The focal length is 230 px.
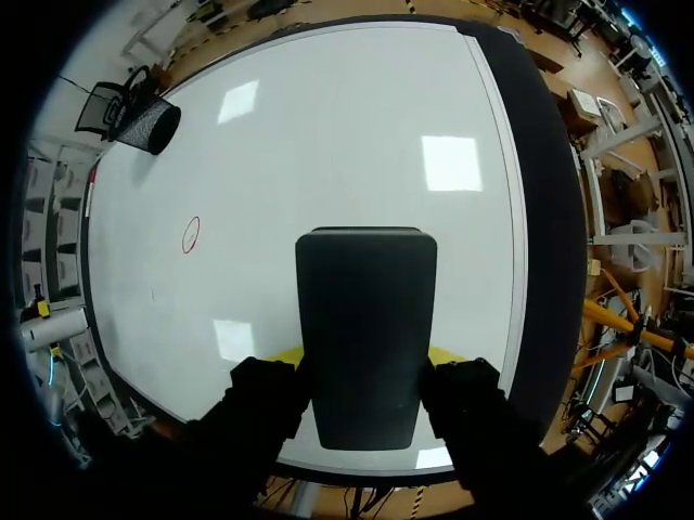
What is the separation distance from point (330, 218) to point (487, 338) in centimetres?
17.8

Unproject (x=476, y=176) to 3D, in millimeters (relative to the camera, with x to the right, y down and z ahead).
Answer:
(102, -74, 172)

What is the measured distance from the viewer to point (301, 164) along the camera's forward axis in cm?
18.8

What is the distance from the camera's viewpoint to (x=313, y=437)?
0.670 feet

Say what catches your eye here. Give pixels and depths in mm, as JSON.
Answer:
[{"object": "red circle", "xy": [191, 233], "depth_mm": 206}, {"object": "eraser", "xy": [367, 315], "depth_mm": 81}]

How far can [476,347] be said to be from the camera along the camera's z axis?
0.590 ft

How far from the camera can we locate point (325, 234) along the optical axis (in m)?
0.078

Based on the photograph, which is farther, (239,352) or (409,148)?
(239,352)

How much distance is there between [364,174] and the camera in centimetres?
18.3

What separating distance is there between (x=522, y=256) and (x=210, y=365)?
35.9 centimetres

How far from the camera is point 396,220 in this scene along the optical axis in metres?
0.182

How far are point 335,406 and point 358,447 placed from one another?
0.035 meters

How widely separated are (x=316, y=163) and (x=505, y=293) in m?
0.206

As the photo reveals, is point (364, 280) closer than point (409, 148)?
Yes

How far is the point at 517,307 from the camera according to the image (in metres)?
0.173

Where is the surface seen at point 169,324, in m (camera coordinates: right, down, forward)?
(-0.259, 0.087, 0.220)

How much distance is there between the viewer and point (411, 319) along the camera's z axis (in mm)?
81

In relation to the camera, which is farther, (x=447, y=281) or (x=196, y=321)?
(x=196, y=321)
